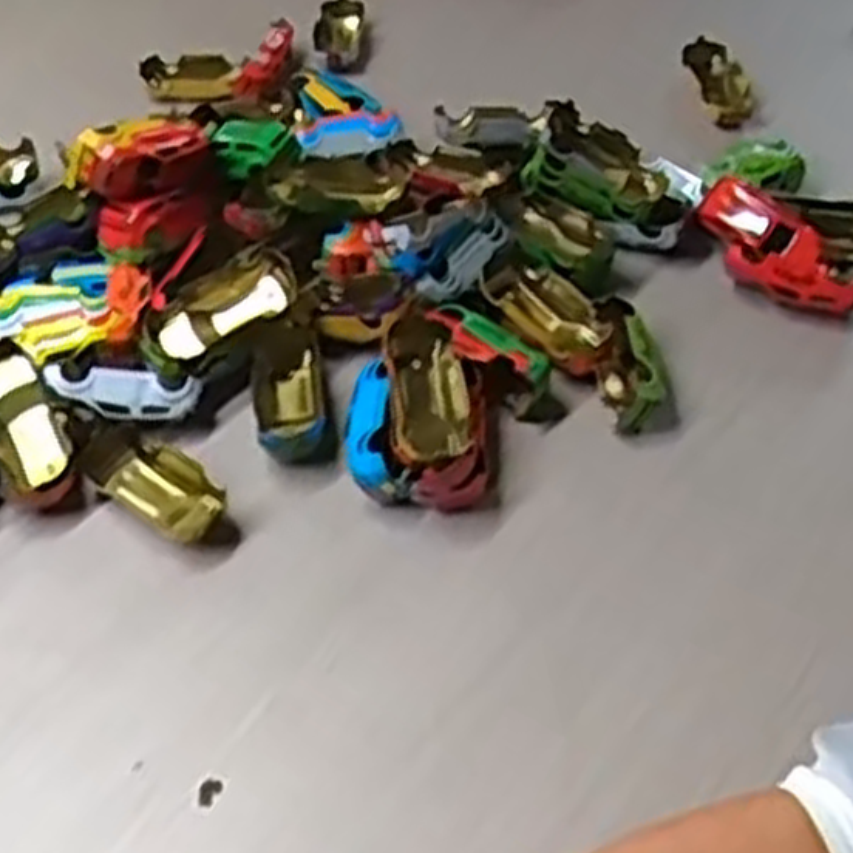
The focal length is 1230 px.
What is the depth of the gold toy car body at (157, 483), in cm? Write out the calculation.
Endpoints: (82, 435), (237, 533)
Actual span ≈ 7.3 cm
Span in pixels = √((237 - 82)² + (533 - 435)²) = 183 px
Distance from the camera = focal length · actual span / span in pixels = 1230 · 7.3 / 183 = 49.1 cm
